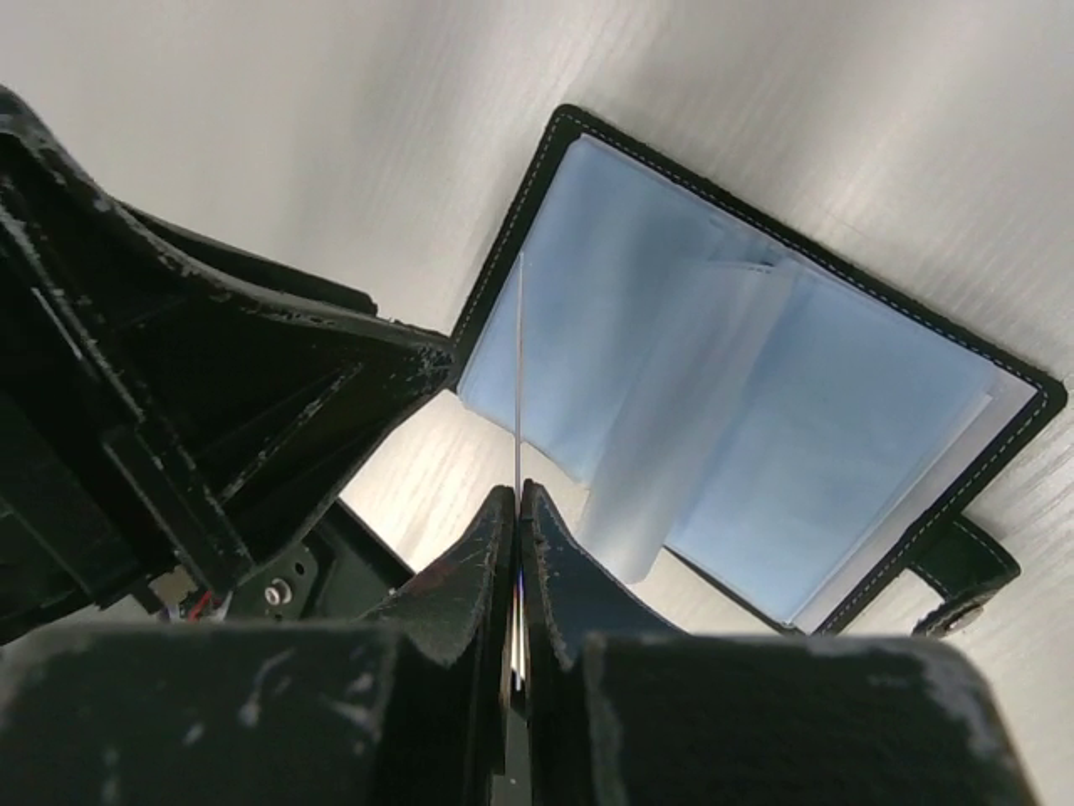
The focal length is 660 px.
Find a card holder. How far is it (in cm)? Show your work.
Position in the image: (762, 415)
Endpoints: (480, 275), (948, 542)
Apparent size = sqrt((948 - 480)^2 + (542 - 275)^2) = 539 px
Physical size: about 16.4 cm
Distance = focal length * physical size / apparent size = 660 * 16.4 / 539 = 20.1 cm
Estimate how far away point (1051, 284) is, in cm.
15.5
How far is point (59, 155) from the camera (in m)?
0.09
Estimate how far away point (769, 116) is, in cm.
17.7
